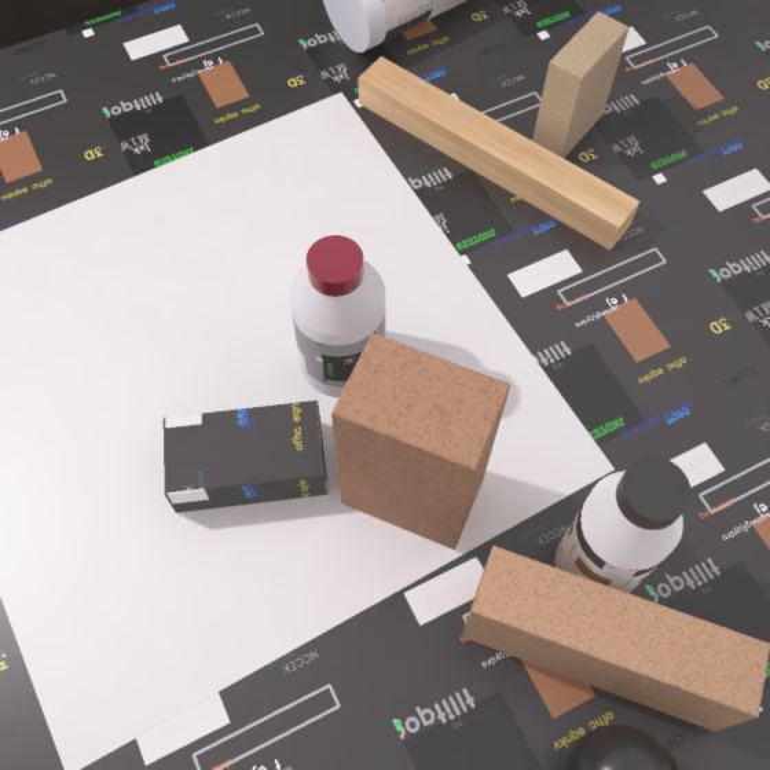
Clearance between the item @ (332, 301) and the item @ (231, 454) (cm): 1.8
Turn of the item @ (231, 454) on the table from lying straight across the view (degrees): 7
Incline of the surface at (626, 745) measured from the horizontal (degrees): 36
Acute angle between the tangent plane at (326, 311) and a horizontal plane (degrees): 58
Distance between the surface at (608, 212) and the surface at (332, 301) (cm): 21.8
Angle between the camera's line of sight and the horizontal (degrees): 63
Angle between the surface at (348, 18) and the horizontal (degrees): 90
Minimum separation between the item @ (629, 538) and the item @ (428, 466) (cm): 5.3
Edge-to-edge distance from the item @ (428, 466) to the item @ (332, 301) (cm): 2.9
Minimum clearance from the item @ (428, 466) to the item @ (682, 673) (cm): 2.1
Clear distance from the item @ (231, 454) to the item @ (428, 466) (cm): 0.9
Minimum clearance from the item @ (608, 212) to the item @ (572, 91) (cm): 1.5
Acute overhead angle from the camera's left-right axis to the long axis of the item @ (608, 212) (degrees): 37
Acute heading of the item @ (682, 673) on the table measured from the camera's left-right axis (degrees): 20
